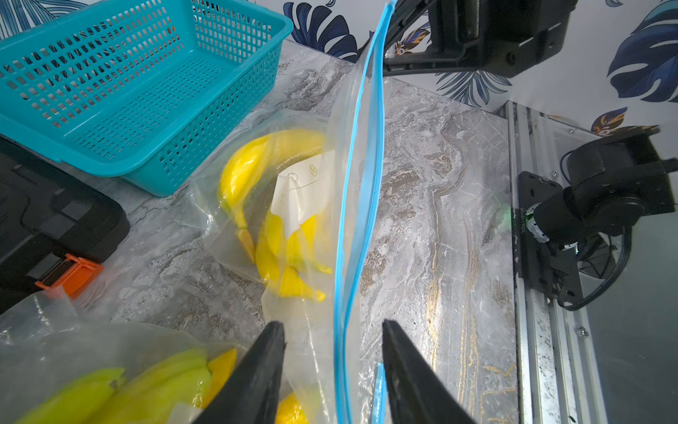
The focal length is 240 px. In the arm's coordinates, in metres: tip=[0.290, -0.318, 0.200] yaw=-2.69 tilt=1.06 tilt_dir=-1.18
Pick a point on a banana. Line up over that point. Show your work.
Banana: pixel (272, 152)
Where the gripper would land: (332, 336)
Offset right in the image: about -0.060 m
Offset up in the image: about 0.180 m
Image right, in the arm's axes = (cos(yaw), sin(yaw)) = (cos(-2.69), sin(-2.69)) = (-0.900, -0.436)
Image up, in the arm's axes = (-sin(yaw), cos(yaw)) = (0.436, -0.900)
Move = offset right * image right + offset up * image up = -0.060 * (-0.900, -0.436) + 0.180 * (0.436, -0.900) = (0.132, -0.136) m
Target = tip + move = (0.290, -0.318) + (0.132, -0.136) = (0.422, -0.454) m
Distance to move = sqrt(0.132^2 + (-0.136)^2) = 0.190 m
Lined up before the move (within 0.02 m)? 0.190 >= 0.02, so no
